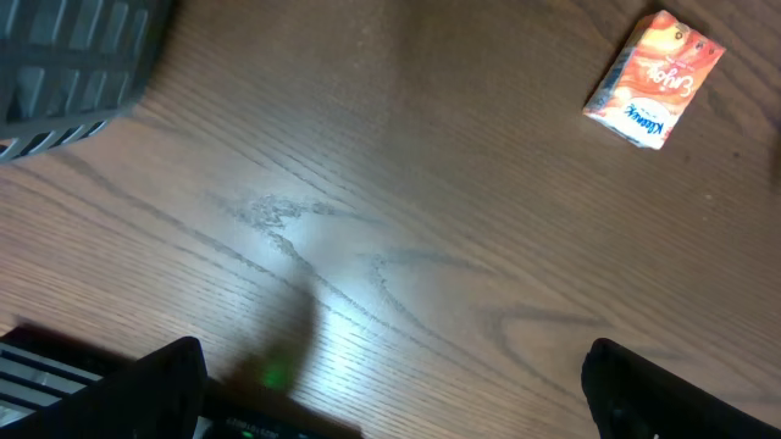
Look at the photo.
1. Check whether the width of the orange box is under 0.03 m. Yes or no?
No.
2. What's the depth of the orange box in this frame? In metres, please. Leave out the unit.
0.252
